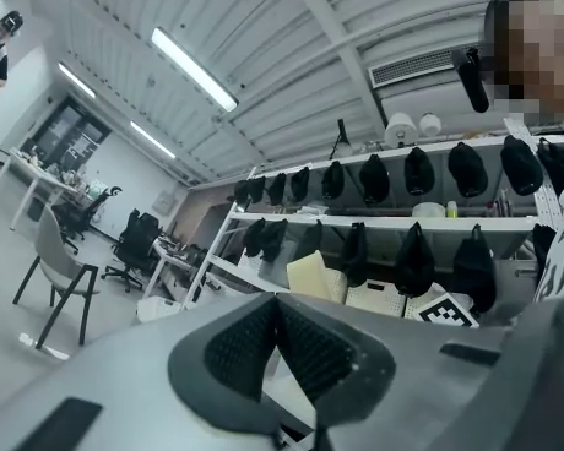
Query: Which one is more distant from the lens: the spot at <381, 50> or the spot at <201, 245>?
Result: The spot at <201, 245>
Query: Which one is more distant from the lens: the spot at <182, 104> or the spot at <408, 106>?
Result: The spot at <182, 104>
Query: Which one is more distant from the lens: the spot at <416, 243> or the spot at <148, 121>?
Result: The spot at <148, 121>
Query: Estimate the real-world distance between the spot at <416, 243> and the spot at <408, 106>. Use m.
Result: 1.31 m
Query: Work out how far the spot at <367, 65> is from the camera's viewpoint. Use m.
Result: 1.24 m
Query: Straight-line distance, the spot at <201, 245> to the spot at <381, 50>? Use m.
Result: 3.26 m
